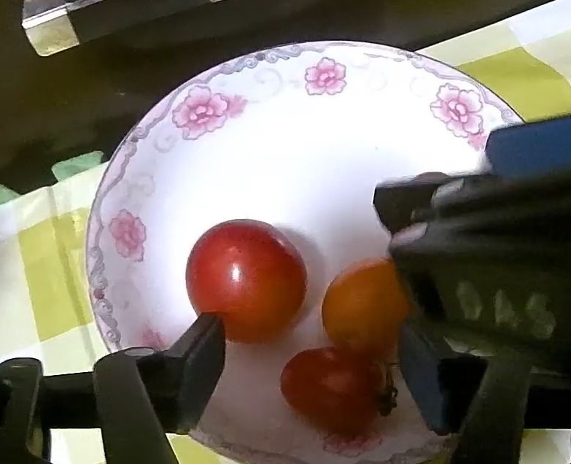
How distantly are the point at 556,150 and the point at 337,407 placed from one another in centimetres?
10.4

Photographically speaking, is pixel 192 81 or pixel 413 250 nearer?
pixel 413 250

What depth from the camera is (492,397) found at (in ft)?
0.275

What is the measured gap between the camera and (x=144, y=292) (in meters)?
0.203

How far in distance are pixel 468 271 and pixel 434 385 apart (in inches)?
1.27

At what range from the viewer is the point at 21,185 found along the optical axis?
26.4cm

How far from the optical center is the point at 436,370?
11.0 cm

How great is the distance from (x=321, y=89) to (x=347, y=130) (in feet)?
0.076

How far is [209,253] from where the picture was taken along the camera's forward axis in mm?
180

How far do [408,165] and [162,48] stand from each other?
123 mm

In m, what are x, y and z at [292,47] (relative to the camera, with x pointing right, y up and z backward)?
(0.003, 0.085, -0.242)

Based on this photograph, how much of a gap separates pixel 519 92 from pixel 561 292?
220 millimetres

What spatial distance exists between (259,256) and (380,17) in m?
0.152

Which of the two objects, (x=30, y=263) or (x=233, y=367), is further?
(x=30, y=263)

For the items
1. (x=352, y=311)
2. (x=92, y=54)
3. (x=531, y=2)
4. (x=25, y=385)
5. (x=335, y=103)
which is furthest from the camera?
(x=531, y=2)

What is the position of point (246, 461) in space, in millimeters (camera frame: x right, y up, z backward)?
(-12, -69, -155)

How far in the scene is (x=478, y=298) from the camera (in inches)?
3.60

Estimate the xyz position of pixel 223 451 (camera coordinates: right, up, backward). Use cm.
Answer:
(-1.9, -6.7, -15.7)

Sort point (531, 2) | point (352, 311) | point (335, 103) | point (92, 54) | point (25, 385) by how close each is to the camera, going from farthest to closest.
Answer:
point (531, 2), point (335, 103), point (92, 54), point (352, 311), point (25, 385)

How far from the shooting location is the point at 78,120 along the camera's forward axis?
9.74 inches

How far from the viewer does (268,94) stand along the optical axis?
24.6cm

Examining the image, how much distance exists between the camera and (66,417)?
0.095 metres

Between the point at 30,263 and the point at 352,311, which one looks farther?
the point at 30,263
